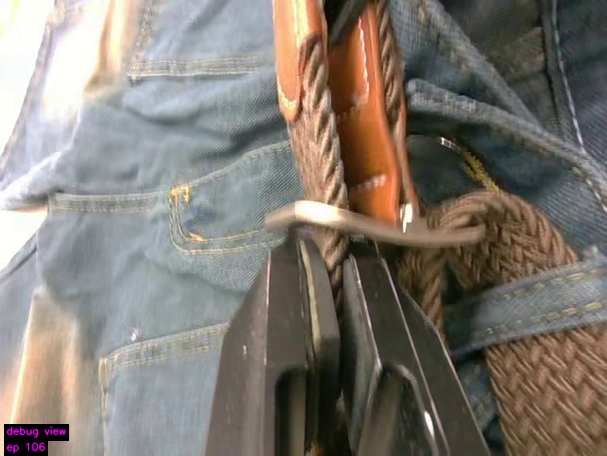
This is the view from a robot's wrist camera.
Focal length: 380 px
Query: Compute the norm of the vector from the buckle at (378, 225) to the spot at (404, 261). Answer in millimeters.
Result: 13
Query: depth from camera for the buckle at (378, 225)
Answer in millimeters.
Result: 75
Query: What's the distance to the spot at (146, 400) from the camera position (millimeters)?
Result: 181
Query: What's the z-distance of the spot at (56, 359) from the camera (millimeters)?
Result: 223
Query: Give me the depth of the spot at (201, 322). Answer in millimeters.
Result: 172
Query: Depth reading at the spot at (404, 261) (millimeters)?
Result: 82
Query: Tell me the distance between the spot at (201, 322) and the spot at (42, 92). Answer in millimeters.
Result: 303
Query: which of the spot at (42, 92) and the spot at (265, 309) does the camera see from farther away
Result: spot at (42, 92)
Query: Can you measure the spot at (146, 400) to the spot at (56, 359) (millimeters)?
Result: 84
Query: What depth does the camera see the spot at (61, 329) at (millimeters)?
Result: 224
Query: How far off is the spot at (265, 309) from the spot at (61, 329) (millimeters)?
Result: 220
